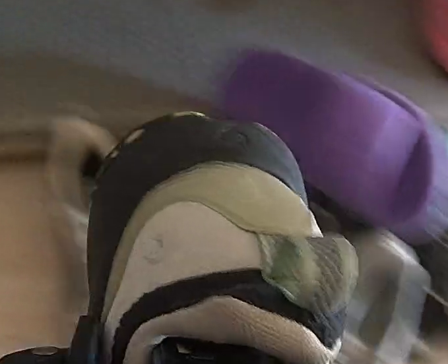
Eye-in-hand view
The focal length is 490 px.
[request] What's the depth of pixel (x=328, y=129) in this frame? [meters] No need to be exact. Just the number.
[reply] 0.43
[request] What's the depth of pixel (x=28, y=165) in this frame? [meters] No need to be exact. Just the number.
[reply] 0.47
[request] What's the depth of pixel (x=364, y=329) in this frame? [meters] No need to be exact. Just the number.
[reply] 0.39
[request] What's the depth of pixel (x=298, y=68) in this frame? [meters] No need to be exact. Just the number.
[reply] 0.46
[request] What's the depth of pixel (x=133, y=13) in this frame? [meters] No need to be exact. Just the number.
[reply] 0.53
